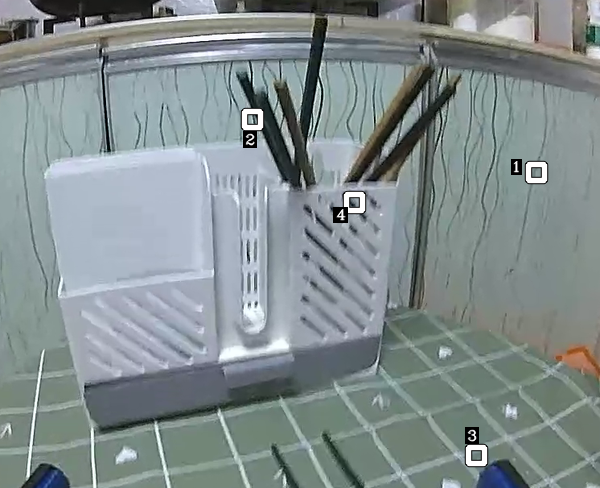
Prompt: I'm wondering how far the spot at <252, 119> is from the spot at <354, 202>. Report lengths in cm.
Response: ~36.9cm

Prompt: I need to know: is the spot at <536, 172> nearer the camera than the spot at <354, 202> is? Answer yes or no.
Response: no

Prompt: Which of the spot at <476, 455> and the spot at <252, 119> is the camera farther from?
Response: the spot at <252, 119>

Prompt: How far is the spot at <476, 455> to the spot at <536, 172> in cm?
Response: ~55.5cm

